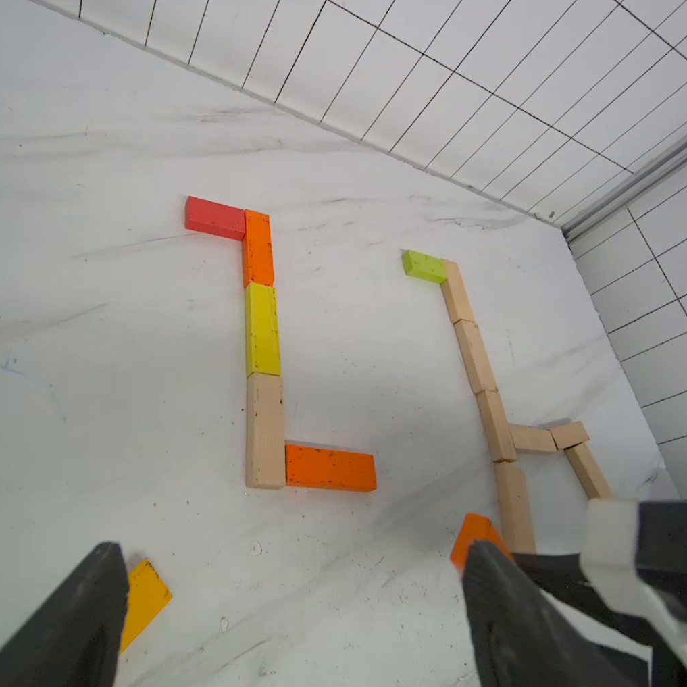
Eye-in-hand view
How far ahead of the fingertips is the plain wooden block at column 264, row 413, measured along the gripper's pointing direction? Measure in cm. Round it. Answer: 24 cm ahead.
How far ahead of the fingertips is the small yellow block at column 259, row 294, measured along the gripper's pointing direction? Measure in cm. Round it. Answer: 33 cm ahead.
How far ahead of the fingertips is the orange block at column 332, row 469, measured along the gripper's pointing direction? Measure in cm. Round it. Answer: 23 cm ahead.
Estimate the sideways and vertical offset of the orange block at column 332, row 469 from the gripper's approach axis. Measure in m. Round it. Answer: The in-plane displacement from the gripper axis to the orange block at column 332, row 469 amounts to 0.04 m to the right and 0.21 m down.
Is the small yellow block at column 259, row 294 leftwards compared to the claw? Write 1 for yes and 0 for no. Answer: 1
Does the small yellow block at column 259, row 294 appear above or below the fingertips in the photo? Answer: The small yellow block at column 259, row 294 appears above the fingertips in the photo.
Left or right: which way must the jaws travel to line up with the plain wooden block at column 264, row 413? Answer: left
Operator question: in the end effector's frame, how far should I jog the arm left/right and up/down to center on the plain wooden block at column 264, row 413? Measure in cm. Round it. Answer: The sideways and vertical offset from the gripper's axis to the plain wooden block at column 264, row 413 is 2 cm to the left and 16 cm down.
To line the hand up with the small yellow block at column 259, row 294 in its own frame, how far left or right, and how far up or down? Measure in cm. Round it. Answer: The in-plane displacement from the gripper axis to the small yellow block at column 259, row 294 amounts to 2 cm to the left and 10 cm down.
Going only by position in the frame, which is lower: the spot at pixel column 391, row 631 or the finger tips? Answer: The spot at pixel column 391, row 631 is lower in the frame.
